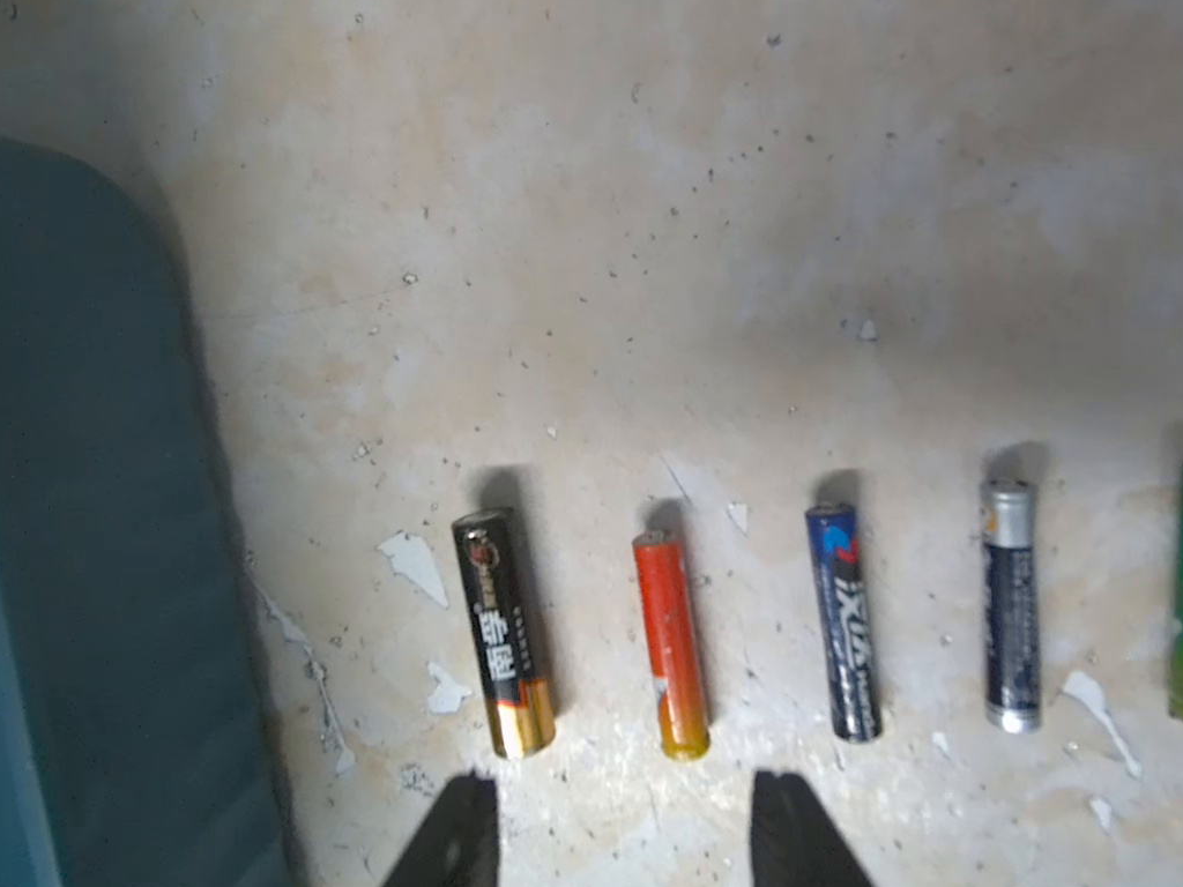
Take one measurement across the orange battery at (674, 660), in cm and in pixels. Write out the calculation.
Real span: about 4.5 cm
Endpoints: (655, 529), (689, 760)
Apparent span = sqrt((689 - 655)^2 + (760 - 529)^2) = 233 px
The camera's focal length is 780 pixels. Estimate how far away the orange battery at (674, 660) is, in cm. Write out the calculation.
Depth = focal length * real span / apparent span = 780 * 4.5 / 233 = 15.1 cm
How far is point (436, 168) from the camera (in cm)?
17.5
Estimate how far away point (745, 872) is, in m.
0.17
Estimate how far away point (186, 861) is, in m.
0.16
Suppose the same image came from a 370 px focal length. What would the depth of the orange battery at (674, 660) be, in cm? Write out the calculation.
Depth = focal length * real span / apparent span = 370 * 4.5 / 233 = 7.1 cm
